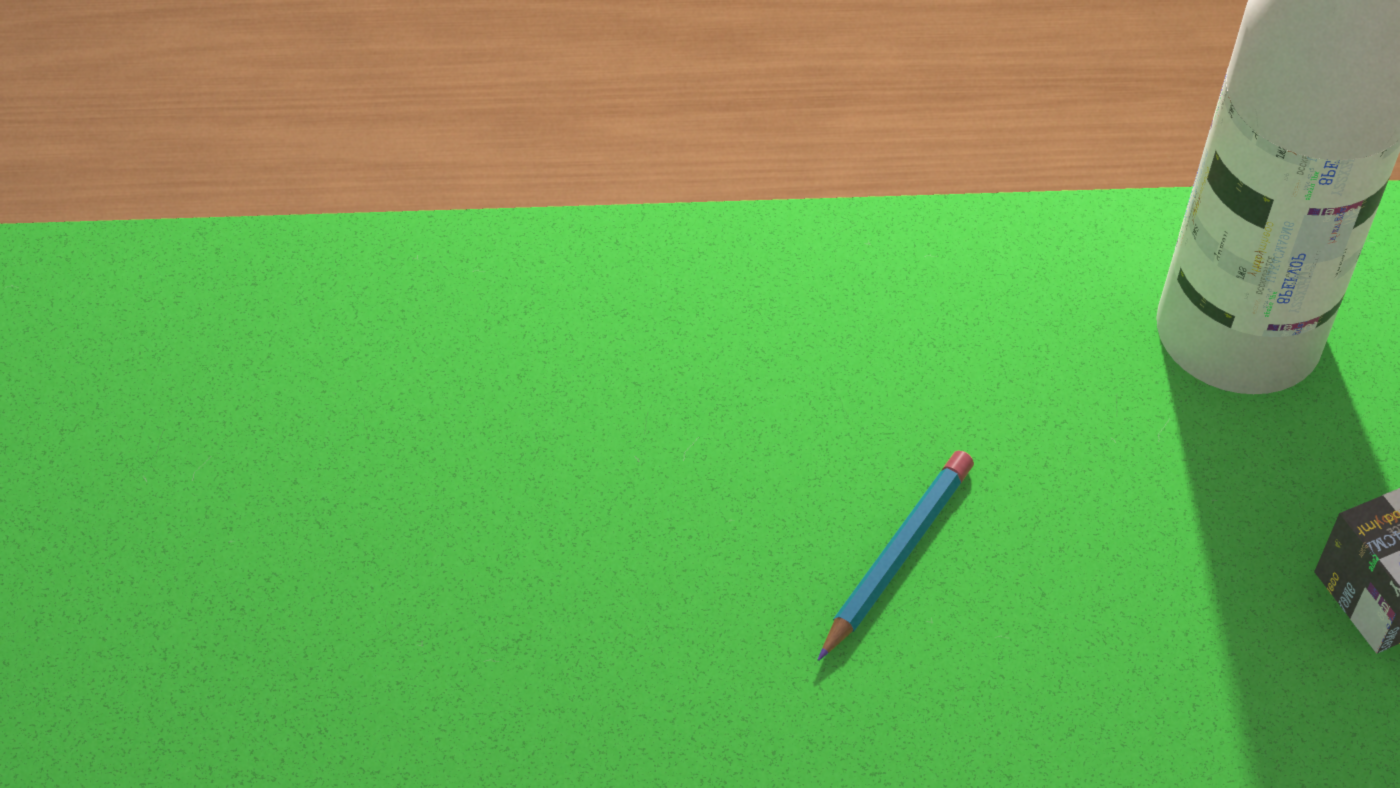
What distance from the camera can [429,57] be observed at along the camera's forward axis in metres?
2.08

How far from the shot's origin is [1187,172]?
2.03 meters

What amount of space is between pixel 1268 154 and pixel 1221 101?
36mm

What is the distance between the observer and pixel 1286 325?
3.410ft

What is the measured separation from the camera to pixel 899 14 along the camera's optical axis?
2138mm

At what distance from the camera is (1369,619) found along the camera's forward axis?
0.99 meters

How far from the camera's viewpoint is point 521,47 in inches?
82.37

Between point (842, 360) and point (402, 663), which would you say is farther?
point (842, 360)

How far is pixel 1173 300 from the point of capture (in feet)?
3.52

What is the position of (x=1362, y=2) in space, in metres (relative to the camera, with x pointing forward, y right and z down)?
(0.913, 0.251, -0.148)

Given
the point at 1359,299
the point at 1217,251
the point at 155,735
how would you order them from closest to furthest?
the point at 155,735 → the point at 1217,251 → the point at 1359,299

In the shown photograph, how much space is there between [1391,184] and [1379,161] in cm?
20.2

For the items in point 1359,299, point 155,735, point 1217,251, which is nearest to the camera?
point 155,735

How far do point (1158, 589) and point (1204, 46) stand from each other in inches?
47.73

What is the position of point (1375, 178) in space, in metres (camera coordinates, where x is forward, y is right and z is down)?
(0.977, 0.273, -0.087)

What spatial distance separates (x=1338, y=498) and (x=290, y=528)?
448mm

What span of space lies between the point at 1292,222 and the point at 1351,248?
0.130 feet

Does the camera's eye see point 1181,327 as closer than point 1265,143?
No

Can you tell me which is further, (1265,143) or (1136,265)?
(1136,265)

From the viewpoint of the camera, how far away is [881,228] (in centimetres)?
112.9

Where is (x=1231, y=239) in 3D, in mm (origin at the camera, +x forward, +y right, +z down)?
(1012, 223, -65)

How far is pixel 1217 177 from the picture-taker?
100.3 cm

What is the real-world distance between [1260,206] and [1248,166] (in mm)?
19
